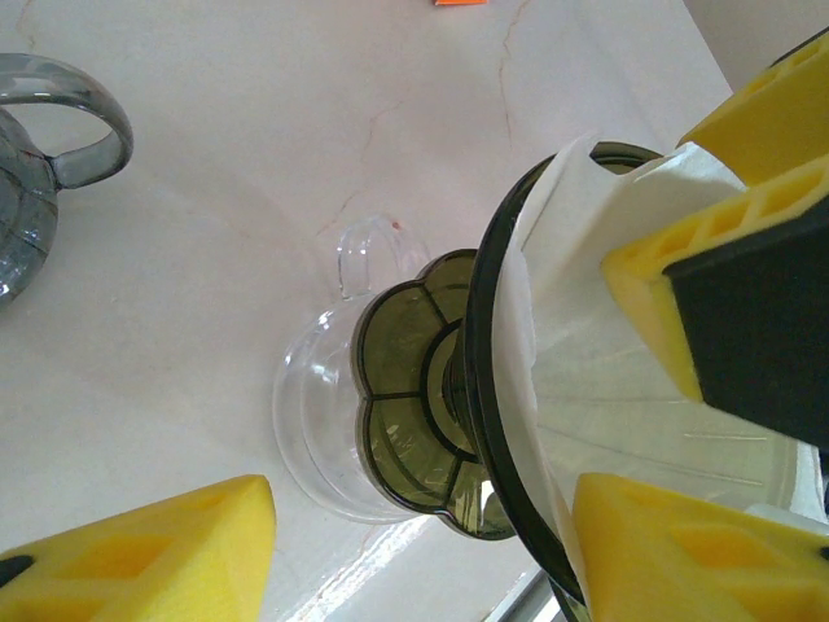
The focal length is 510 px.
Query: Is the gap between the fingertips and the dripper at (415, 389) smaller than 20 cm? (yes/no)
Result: Yes
